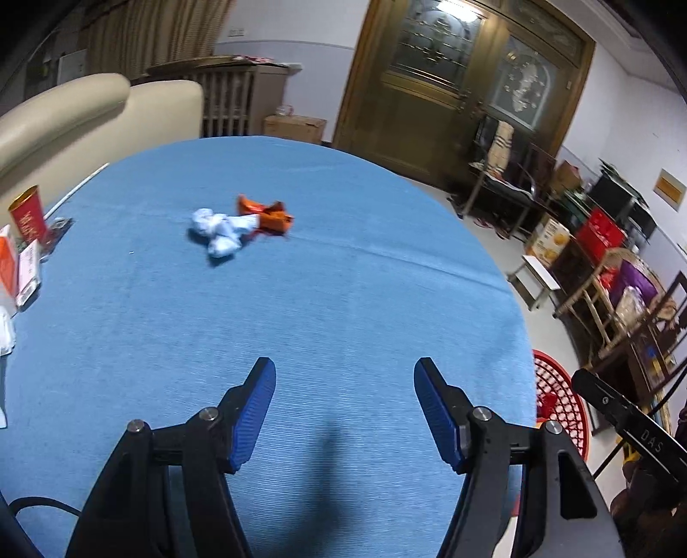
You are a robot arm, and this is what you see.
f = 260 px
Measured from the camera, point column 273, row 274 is 10.1 inches away.
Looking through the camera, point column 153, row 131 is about 19.4 inches away.
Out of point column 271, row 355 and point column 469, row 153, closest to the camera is point column 271, row 355.
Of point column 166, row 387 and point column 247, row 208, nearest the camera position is point column 166, row 387.
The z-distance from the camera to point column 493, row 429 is 2.5 inches.
